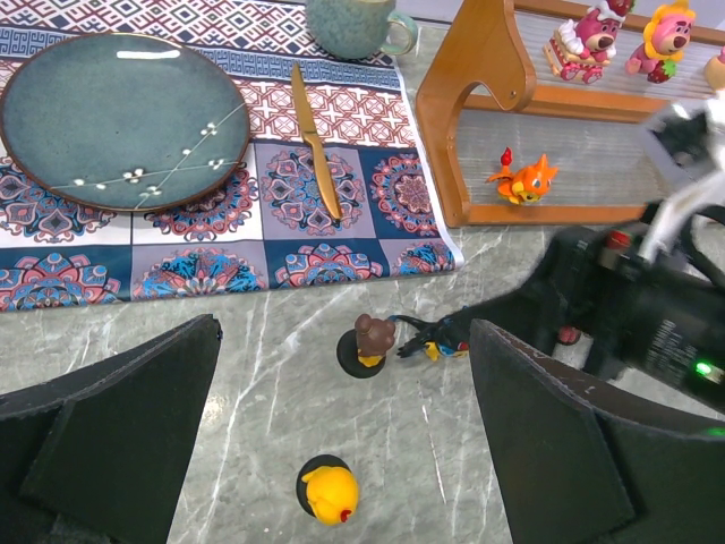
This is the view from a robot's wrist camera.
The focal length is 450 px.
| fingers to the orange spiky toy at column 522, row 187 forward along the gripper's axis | 0.286 m |
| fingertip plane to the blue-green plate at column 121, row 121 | 0.301 m |
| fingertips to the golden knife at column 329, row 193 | 0.335 m |
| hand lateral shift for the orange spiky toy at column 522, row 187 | 0.172 m to the right |
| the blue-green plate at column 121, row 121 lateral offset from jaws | 0.230 m to the left |
